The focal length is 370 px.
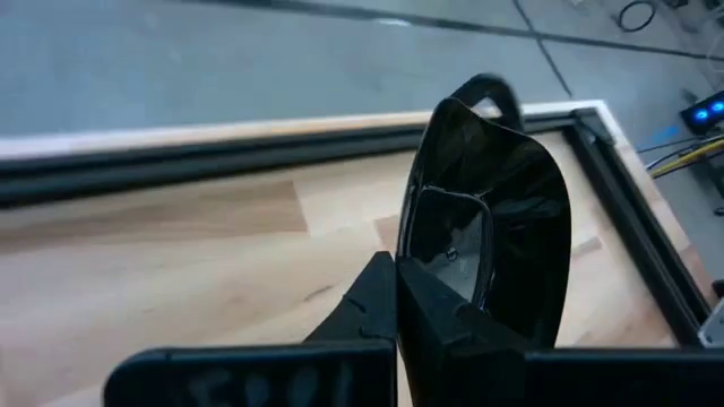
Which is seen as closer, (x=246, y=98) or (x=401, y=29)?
(x=246, y=98)

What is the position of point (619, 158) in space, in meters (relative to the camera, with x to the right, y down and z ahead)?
(0.354, -0.067, 0.506)

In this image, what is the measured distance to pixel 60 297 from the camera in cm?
18.1

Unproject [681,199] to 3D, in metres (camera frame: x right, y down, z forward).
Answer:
(2.326, -0.052, 2.664)

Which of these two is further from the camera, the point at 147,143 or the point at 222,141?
the point at 222,141

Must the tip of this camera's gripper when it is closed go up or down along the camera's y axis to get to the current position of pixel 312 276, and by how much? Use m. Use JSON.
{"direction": "down", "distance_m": 0.028}

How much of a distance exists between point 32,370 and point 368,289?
0.185 meters

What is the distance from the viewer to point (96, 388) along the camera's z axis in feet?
0.574

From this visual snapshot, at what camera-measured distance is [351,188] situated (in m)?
0.292

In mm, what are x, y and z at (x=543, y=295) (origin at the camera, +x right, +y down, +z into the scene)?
(69, 35, 142)

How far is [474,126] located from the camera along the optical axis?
11.9cm

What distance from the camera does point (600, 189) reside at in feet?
1.530

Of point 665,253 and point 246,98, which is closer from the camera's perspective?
point 665,253

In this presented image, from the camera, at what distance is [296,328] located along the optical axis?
23.0 cm

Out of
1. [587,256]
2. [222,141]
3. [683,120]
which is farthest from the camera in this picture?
[683,120]

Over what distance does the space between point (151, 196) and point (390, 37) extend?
5.975ft

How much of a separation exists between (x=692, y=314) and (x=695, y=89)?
482.8cm

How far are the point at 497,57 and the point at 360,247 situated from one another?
2.335 metres

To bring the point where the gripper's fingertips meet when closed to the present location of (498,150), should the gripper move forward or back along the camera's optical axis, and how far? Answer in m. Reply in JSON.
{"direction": "forward", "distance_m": 0.018}

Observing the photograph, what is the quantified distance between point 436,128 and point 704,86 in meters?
5.588

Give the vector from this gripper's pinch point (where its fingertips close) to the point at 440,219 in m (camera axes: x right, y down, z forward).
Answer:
(0.017, -0.014, 0.023)

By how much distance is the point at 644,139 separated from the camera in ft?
9.145

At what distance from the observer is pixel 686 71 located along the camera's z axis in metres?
3.956

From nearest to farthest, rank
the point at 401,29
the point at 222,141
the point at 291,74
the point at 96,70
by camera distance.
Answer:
the point at 222,141, the point at 96,70, the point at 291,74, the point at 401,29

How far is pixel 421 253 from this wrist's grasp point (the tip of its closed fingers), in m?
0.020

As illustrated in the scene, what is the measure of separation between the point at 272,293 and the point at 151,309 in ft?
0.219

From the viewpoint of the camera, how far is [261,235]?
24.3cm
